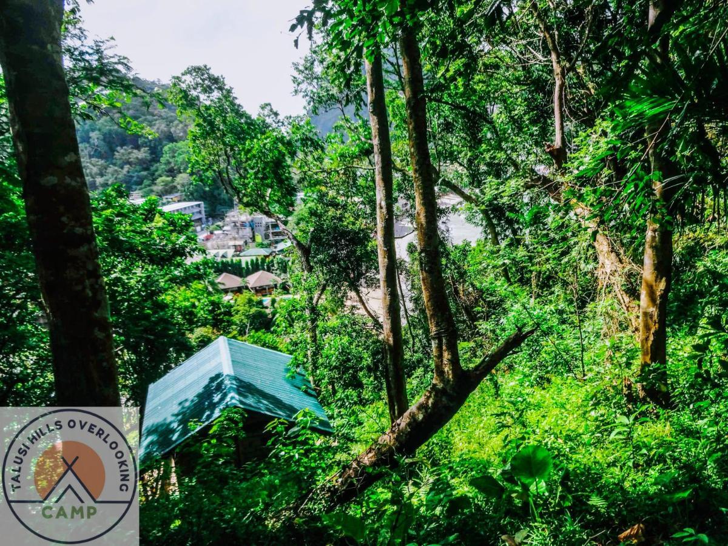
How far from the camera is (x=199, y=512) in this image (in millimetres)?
2590

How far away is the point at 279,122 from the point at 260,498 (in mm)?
11575

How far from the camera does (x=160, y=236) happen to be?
7441 mm

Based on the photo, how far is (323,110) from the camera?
12188mm

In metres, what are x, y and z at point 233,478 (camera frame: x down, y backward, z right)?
(1.65, -3.15, -1.04)

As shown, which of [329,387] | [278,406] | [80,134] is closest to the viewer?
[278,406]

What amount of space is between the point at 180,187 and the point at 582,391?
200ft

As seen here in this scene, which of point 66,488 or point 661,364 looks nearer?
point 66,488

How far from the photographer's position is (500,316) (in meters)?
9.02

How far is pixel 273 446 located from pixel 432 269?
7.93 feet

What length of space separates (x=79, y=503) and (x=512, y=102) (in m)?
10.5

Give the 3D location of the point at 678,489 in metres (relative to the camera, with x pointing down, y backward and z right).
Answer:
(1.24, -2.26, 1.81)

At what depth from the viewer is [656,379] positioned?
3.56 meters

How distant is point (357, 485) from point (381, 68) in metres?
5.33

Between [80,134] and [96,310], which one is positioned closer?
[96,310]

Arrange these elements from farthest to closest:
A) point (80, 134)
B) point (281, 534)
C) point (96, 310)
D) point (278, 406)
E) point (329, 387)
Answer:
point (80, 134)
point (329, 387)
point (278, 406)
point (281, 534)
point (96, 310)

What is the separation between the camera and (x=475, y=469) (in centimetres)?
290

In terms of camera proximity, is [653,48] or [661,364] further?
[661,364]

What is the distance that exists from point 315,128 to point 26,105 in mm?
10783

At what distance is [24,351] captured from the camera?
5773mm

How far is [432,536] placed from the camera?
7.13 ft

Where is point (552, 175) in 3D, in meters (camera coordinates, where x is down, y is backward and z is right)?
(-1.59, -6.39, 3.07)

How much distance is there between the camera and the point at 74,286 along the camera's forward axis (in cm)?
207
